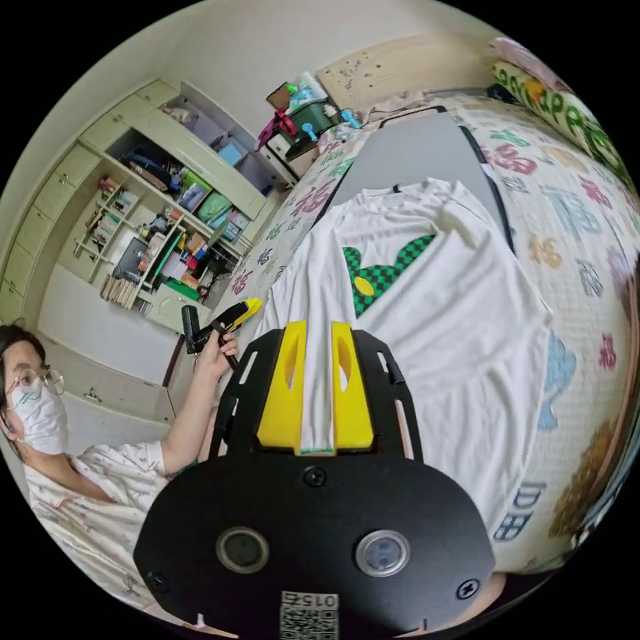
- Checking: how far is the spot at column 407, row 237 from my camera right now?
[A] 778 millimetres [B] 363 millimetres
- [B]
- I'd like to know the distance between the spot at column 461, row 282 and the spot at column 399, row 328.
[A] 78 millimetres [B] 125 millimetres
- [B]
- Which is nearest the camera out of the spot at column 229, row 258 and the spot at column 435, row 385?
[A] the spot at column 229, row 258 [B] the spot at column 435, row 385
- [B]
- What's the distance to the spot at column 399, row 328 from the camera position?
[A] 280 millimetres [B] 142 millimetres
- [A]
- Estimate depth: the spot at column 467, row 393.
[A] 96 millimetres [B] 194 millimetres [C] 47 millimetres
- [B]
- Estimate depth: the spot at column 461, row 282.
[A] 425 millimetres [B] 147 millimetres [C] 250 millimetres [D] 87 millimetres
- [C]
